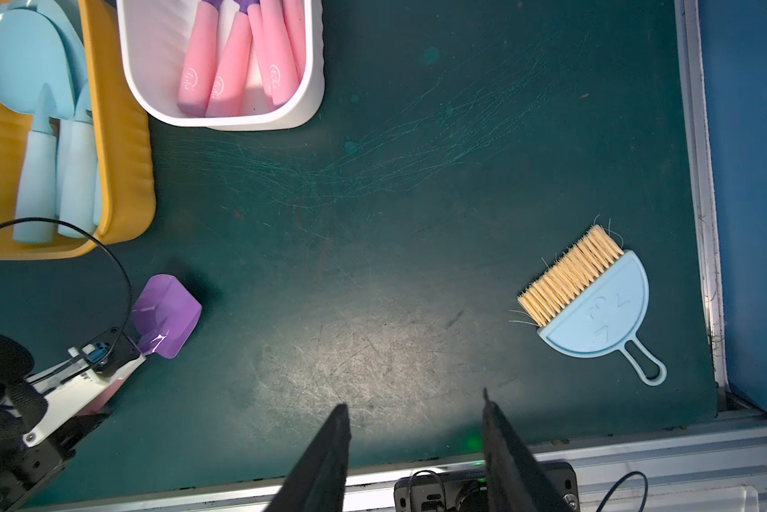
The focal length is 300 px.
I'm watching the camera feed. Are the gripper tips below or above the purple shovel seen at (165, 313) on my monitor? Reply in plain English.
In the picture, the gripper tips are below the purple shovel seen at (165, 313).

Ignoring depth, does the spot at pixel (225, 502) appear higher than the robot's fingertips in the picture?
No.

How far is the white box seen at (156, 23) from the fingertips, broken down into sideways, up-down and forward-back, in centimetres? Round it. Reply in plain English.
The three-part move needed to put the fingertips on the white box seen at (156, 23) is 24 cm left, 14 cm up and 28 cm forward.

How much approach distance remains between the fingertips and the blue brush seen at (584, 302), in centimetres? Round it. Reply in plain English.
The axial distance from the jaws to the blue brush seen at (584, 302) is 20 cm.

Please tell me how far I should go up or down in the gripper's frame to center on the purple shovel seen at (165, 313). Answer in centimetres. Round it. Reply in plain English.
The gripper's vertical error to the purple shovel seen at (165, 313), expressed in its own frame, is 11 cm down.

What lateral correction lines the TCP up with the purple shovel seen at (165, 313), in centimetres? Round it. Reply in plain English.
The arm's lateral step to align the jaws with the purple shovel seen at (165, 313) is 26 cm left.

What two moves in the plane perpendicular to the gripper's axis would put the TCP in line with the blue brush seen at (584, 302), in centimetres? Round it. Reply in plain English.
To center the blue brush seen at (584, 302) on the tool axis, the gripper moves 18 cm right and 9 cm down.

